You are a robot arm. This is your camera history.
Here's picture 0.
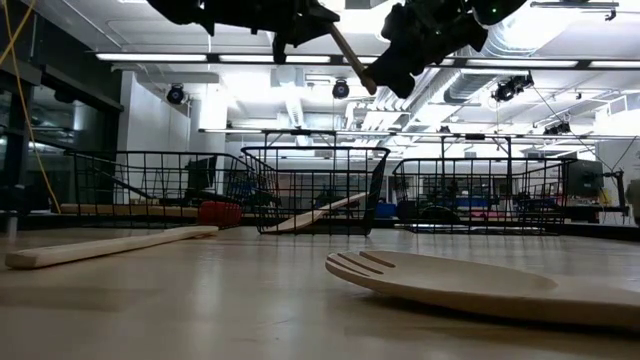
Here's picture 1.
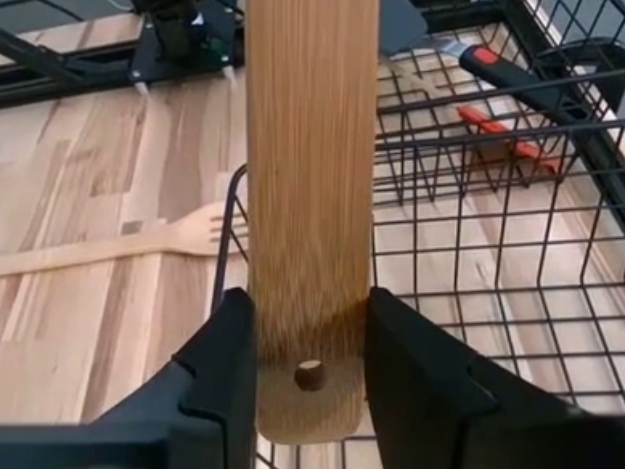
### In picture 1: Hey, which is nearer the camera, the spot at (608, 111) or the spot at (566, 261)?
The spot at (566, 261)

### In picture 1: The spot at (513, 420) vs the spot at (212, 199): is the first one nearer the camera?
Yes

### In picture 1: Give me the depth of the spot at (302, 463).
~329 millimetres

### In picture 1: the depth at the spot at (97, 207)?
~490 millimetres

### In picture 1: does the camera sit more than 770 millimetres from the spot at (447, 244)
No

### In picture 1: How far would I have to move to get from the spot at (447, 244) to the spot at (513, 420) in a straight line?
~368 millimetres

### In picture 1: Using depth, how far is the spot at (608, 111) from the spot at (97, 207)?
~479 millimetres

